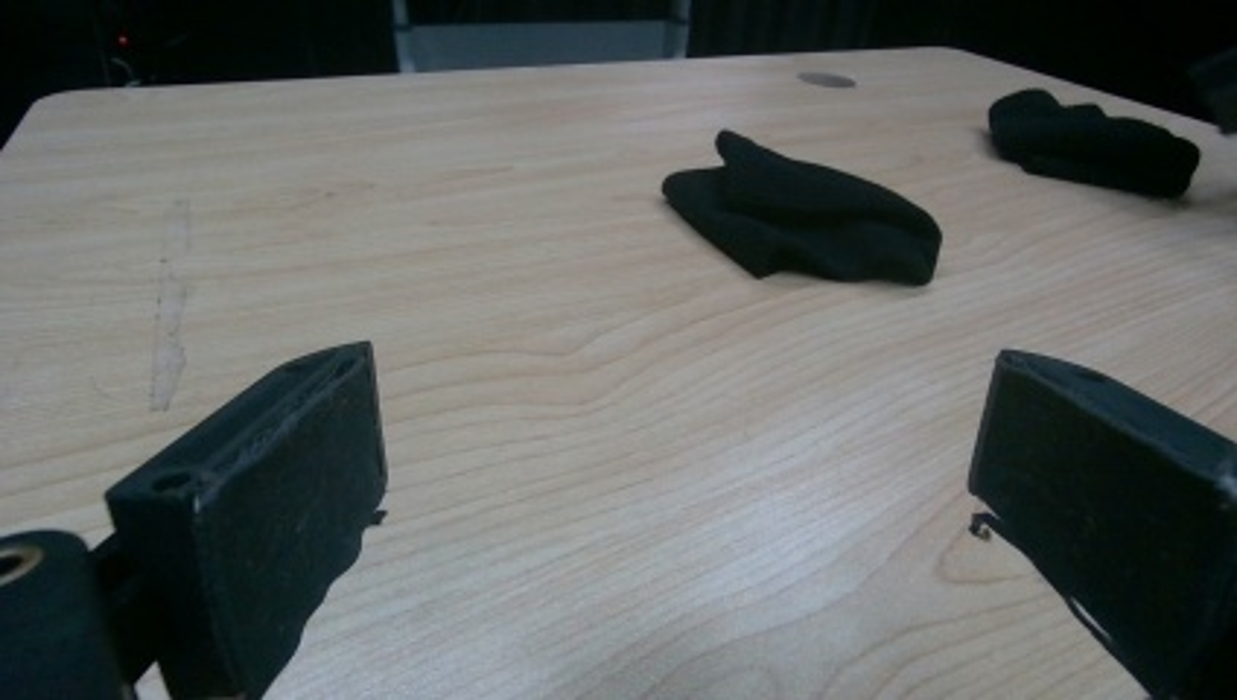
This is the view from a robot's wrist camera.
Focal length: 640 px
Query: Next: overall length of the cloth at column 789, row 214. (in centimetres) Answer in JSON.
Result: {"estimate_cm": 12.7}
